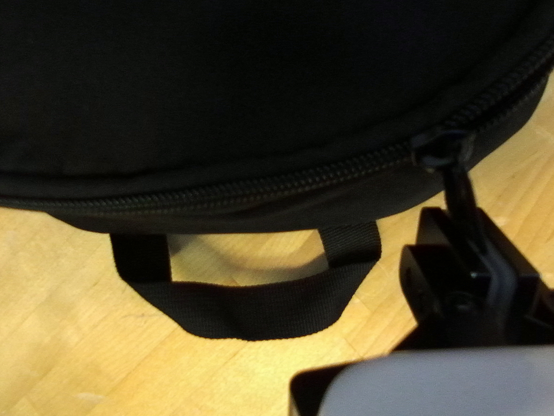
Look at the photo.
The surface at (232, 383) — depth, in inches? 9.2 inches.
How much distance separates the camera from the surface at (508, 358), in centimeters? 8.2 centimeters.
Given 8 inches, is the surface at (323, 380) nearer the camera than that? Yes.
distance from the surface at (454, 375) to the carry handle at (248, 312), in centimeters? 13.5 centimeters.
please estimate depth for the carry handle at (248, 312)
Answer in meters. 0.206 meters.
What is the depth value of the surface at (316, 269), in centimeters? 23.4 centimeters.
